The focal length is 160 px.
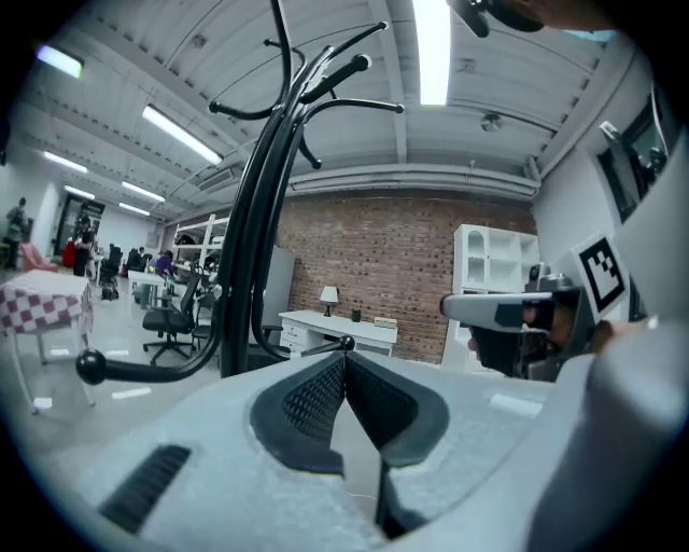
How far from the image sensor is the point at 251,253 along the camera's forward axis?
15.5 centimetres

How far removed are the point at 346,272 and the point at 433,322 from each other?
123.8 cm

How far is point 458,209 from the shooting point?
175.0 centimetres

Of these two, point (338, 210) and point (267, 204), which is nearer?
point (267, 204)

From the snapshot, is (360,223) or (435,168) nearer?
(435,168)

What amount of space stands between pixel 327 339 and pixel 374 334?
2.493ft

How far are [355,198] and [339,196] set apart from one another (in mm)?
257

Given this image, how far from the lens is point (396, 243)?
195.4 cm

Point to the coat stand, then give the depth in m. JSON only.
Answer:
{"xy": [251, 238], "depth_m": 0.154}

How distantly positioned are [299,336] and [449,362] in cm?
154.6

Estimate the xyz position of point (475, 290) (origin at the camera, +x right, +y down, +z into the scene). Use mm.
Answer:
(1355, 187, 1415)

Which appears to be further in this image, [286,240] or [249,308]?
[286,240]

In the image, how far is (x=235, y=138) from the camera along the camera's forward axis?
1471 millimetres

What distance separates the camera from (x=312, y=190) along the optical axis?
7.288 feet

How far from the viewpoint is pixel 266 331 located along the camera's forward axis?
1426 millimetres

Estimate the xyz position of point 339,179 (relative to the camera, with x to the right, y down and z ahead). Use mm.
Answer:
(-64, -1224, 1967)

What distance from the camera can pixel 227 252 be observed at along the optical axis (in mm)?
140

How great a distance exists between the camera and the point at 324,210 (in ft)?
7.61
